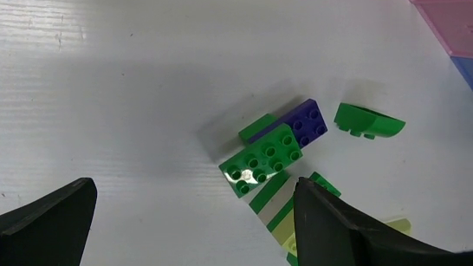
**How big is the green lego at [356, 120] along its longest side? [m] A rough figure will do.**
0.05

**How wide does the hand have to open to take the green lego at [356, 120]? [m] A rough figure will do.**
0.02

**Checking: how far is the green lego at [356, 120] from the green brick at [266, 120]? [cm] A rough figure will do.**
8

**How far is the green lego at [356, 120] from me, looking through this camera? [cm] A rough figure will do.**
29

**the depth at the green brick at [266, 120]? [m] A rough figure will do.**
0.29

